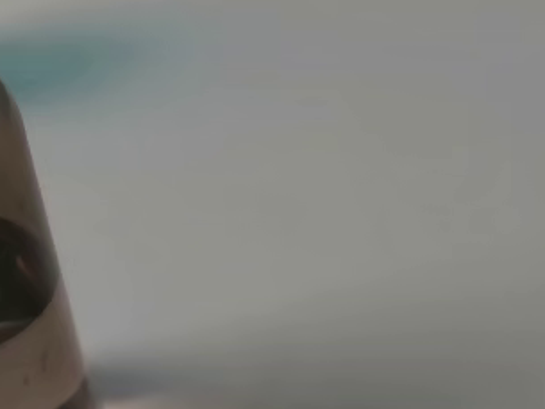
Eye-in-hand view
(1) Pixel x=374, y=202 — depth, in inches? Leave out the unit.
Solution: 20.6
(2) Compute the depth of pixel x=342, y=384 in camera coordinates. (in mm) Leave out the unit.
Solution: 453
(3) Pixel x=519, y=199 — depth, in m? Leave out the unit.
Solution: 0.525
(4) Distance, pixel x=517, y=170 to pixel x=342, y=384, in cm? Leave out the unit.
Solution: 15.4
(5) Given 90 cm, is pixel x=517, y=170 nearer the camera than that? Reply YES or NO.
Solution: YES.
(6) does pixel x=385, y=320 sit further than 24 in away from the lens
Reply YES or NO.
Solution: NO.
